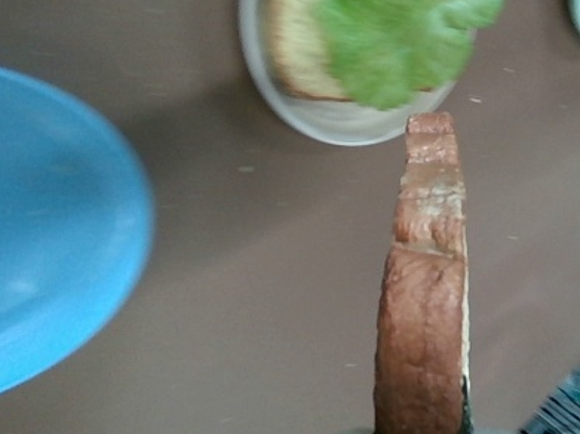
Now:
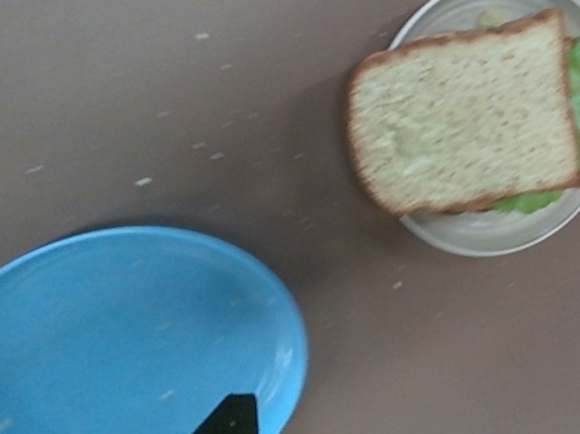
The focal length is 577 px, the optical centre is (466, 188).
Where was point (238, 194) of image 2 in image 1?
[79, 43]
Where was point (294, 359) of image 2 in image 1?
[134, 237]
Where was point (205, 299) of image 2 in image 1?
[28, 162]
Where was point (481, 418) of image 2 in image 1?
[312, 310]
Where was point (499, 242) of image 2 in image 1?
[353, 135]
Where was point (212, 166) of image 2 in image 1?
[49, 3]
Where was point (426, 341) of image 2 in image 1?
[269, 230]
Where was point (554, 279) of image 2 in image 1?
[393, 179]
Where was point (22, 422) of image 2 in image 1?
out of view
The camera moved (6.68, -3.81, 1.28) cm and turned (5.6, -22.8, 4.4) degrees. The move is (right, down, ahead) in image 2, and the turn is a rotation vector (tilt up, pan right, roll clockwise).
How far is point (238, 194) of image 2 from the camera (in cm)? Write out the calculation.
Match in image 1: (79, 43)
Lens distortion: small
Corrected for the turn = (79, 43) rotated by (-5.6, 22.8, -4.4) degrees = (351, 137)
Disparity in x = 351 − 238 = 113 px
Pixels from centre = 351 − 466 = -115 px
Depth = (focal length × move right − pixels from centre × move ahead) / disparity = (577 × 6.68 − (-115) × 1.28) / 113 = (3854.36 − (-147.2)) / 113 = 4001.56 / 113 = 35.4 cm
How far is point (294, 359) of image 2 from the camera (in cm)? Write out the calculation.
Match in image 1: (134, 237)
Lens distortion: small
Corrected for the turn = (134, 237) rotated by (-5.6, 22.8, -4.4) degrees = (398, 300)
Disparity in x = 398 − 294 = 104 px
Pixels from centre = 398 − 466 = -68 px
Depth = (focal length × move right − pixels from centre × move ahead) / disparity = (577 × 6.68 − (-68) × 1.28) / 104 = (3854.36 − (-87.04)) / 104 = 3941.4 / 104 = 37.9 cm
